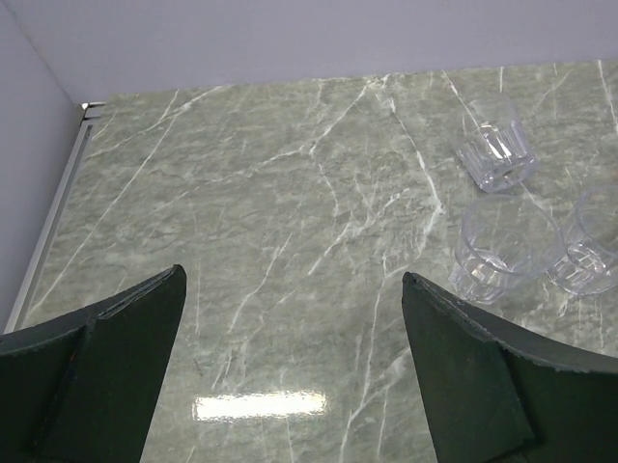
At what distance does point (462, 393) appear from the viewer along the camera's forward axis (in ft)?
0.30

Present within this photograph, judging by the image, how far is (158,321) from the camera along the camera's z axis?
0.410 ft

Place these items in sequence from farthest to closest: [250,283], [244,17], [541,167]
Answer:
[244,17]
[541,167]
[250,283]

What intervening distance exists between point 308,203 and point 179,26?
311 millimetres

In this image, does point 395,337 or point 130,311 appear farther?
point 395,337

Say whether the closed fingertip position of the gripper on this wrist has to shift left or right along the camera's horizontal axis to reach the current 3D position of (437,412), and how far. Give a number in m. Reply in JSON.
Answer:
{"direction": "right", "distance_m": 0.043}

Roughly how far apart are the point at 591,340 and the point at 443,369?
1.174 ft

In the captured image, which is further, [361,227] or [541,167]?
[541,167]

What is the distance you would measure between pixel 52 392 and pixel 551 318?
42.5 cm

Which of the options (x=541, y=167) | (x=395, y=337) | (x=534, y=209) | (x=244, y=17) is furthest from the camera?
(x=244, y=17)

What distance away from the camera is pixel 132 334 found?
0.11 m

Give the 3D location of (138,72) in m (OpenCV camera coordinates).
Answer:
(-0.259, -0.246, 0.573)

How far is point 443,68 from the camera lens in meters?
0.59

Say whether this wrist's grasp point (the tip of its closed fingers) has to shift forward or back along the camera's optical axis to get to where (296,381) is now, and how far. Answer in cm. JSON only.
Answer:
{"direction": "forward", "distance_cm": 20.9}

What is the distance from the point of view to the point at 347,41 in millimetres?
548

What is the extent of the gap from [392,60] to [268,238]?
34.9 cm

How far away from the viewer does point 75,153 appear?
558 millimetres

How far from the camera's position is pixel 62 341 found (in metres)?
0.08

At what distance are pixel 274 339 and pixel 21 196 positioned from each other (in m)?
0.38

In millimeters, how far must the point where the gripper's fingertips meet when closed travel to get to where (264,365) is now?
247

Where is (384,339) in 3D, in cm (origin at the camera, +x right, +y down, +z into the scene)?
(7.6, 10.4, 37.4)

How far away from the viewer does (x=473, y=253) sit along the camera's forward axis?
1.353 ft

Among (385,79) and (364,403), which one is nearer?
(364,403)

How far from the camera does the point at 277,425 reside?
33.9cm

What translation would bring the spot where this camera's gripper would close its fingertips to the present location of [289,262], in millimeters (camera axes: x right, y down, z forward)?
(-15, 15, 276)

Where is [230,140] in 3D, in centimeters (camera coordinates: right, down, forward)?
(-10.9, -13.2, 53.0)

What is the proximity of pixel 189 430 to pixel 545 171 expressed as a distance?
50.0cm
